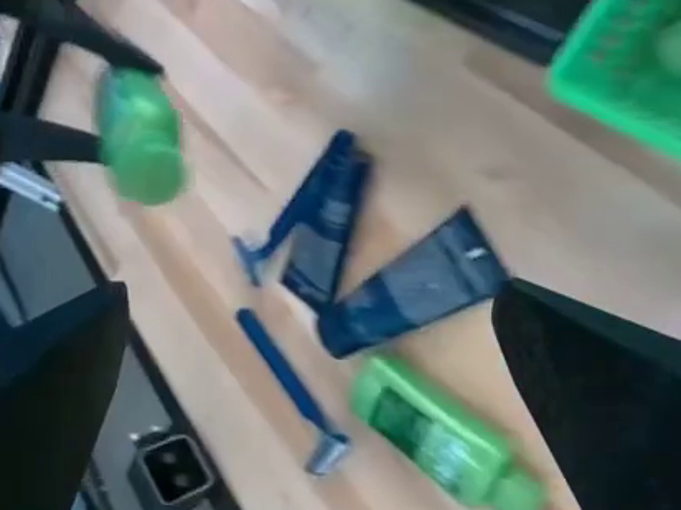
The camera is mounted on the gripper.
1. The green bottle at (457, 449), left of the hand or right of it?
Hmm, right.
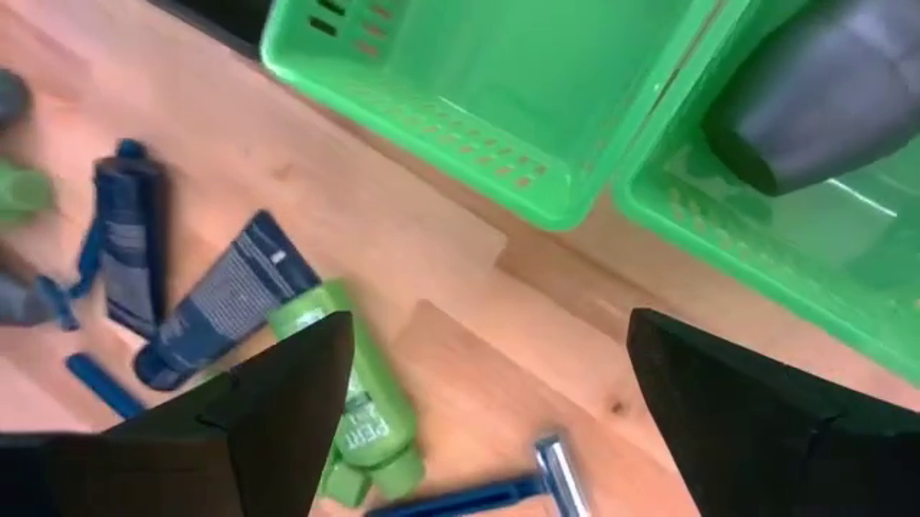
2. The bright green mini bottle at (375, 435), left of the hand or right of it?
Hmm, left.
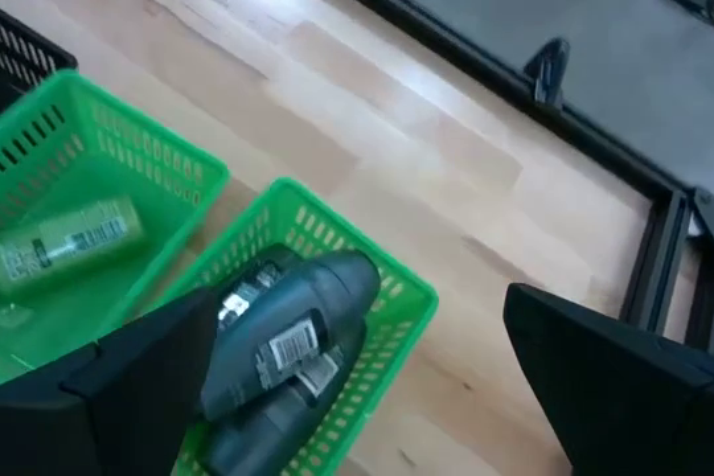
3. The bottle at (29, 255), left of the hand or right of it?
Hmm, left.
